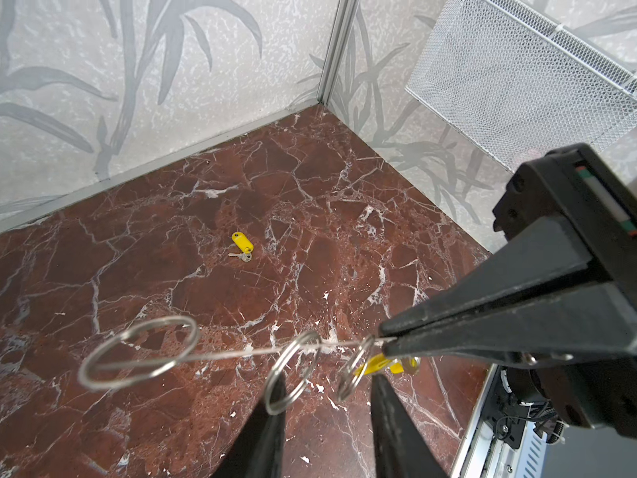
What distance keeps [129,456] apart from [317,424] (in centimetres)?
23.4

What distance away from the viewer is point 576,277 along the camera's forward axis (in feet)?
0.306

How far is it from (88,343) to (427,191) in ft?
2.590

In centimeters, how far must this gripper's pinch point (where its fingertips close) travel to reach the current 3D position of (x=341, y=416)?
37.0

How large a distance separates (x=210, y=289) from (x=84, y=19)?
38.2 cm

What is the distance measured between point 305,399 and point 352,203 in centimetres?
38.9

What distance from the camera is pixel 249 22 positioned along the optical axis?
530 millimetres

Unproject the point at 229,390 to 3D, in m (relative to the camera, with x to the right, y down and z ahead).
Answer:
(-0.126, 0.202, 0.387)

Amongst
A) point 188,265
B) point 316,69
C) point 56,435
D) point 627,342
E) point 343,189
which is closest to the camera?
point 627,342

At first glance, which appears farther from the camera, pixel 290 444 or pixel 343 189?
pixel 343 189

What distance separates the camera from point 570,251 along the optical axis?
89 mm

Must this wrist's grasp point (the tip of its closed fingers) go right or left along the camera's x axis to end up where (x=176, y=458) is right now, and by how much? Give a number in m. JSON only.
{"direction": "left", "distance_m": 0.179}

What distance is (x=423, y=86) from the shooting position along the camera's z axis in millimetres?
576

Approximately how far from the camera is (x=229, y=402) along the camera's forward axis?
14.97 inches

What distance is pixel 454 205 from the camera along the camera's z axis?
73.8 cm

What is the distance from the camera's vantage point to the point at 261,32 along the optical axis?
1.846ft

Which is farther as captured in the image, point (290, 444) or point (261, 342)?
point (261, 342)

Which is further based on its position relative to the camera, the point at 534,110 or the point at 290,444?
the point at 534,110

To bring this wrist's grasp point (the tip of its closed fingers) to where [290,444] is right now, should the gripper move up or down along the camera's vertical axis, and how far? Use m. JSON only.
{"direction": "down", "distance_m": 0.215}

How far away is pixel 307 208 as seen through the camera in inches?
23.03

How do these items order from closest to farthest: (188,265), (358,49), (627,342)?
1. (627,342)
2. (188,265)
3. (358,49)

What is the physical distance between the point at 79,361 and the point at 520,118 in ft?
2.652

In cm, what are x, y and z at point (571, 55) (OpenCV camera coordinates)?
(41.2, -27.9, 41.7)

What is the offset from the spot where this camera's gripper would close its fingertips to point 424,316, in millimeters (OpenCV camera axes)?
(39, -22, 10)

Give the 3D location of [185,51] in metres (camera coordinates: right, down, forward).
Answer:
(-0.233, -0.309, 0.480)

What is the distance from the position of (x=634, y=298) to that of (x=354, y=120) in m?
0.825

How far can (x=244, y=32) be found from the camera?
53.6cm
